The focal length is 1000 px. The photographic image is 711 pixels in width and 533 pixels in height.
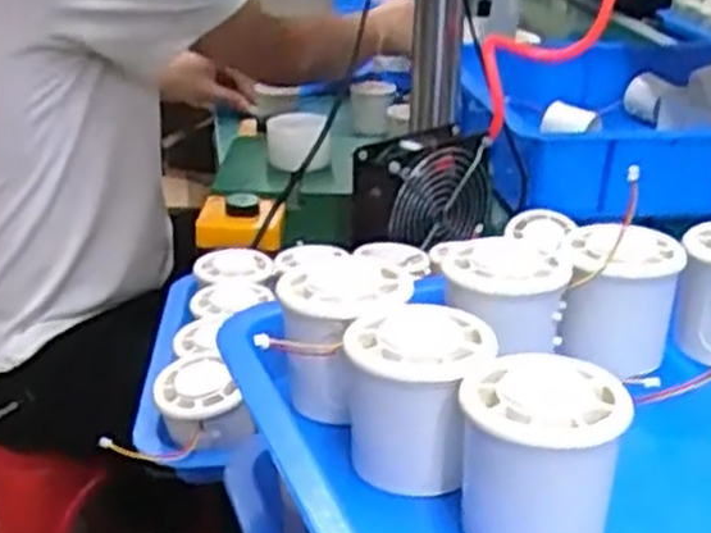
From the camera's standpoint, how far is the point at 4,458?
1.194 meters

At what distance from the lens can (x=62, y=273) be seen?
1.074 meters

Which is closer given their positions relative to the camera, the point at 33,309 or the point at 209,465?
the point at 209,465

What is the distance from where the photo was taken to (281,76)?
1191 millimetres

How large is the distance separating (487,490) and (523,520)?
0.016 metres

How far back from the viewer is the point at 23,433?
108.0 cm

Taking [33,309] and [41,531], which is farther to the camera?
[41,531]

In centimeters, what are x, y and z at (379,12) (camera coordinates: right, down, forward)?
(3.2, -32.9, 133.4)

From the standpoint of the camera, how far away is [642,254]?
1.480 feet

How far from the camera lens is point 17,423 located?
1067mm

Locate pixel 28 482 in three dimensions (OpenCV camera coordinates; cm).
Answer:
(-39.4, 26.1, 120.2)

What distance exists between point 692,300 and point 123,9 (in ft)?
2.363

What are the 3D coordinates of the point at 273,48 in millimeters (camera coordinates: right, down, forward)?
(-90, -239, 1129)

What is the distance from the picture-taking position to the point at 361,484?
1.275 ft

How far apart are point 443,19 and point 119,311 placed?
0.489m

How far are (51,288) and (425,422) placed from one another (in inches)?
31.18

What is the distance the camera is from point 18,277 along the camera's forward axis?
106.9 cm

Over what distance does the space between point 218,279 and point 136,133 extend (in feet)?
1.510

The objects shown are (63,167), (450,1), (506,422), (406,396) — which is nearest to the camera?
(506,422)

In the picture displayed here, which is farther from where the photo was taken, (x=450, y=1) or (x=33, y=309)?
(x=33, y=309)

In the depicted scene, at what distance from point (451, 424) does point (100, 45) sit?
76.9 centimetres

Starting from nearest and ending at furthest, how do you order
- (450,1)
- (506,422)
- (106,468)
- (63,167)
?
(506,422), (450,1), (63,167), (106,468)

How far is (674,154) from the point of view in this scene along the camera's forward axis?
98.1 centimetres
